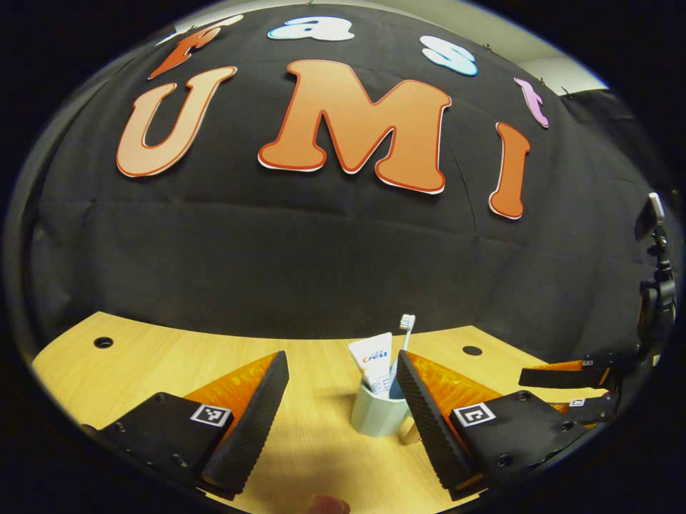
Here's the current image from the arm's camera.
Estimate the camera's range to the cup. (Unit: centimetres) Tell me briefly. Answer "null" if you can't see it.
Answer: About 20.7 centimetres from the camera.
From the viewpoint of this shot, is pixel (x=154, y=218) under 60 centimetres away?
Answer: yes
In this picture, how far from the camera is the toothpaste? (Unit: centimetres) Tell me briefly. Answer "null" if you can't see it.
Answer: About 22.6 centimetres.
